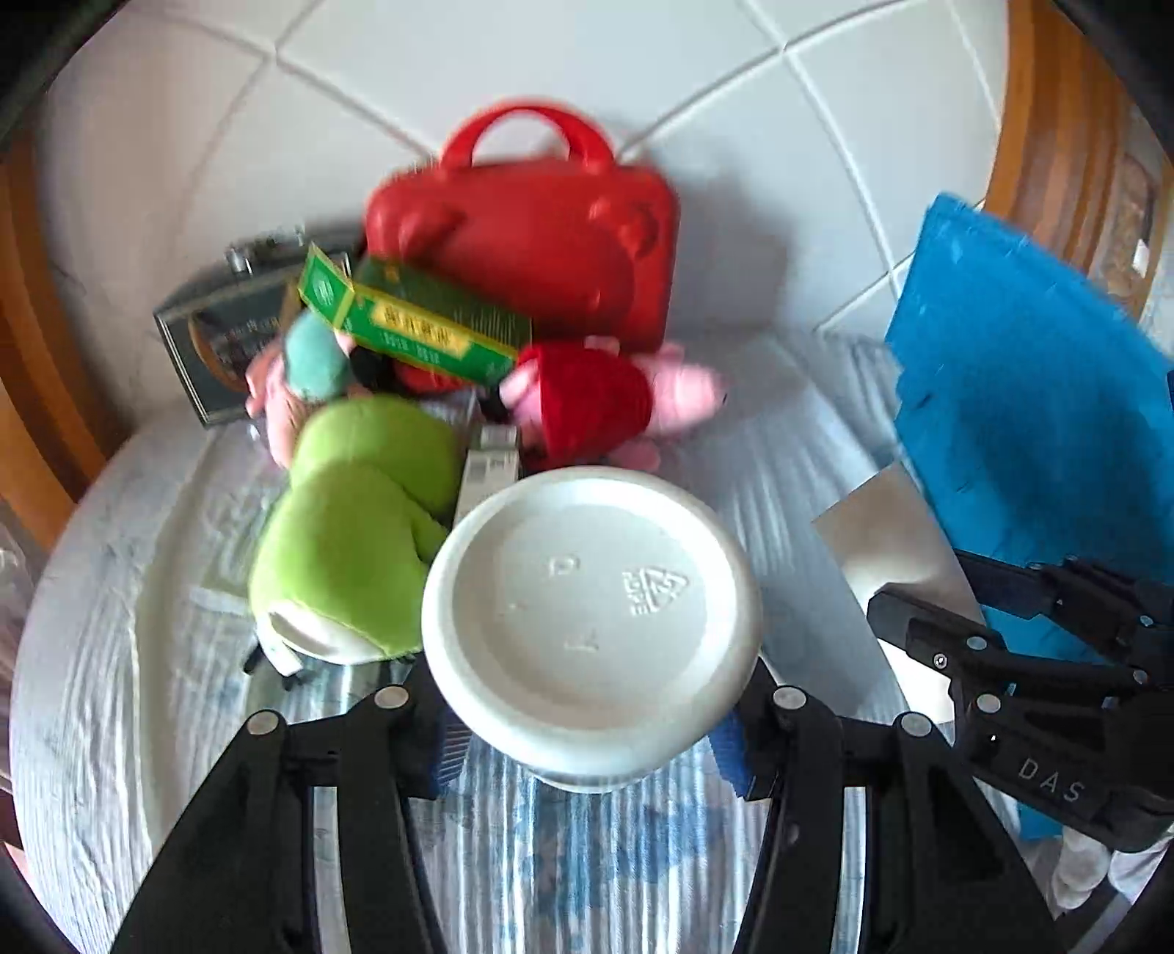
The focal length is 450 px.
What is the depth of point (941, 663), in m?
0.10
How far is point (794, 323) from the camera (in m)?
0.62
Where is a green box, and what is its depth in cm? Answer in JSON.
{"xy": [409, 316], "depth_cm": 29.3}
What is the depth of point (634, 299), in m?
0.40
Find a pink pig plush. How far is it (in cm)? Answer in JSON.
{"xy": [580, 402], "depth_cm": 31.7}
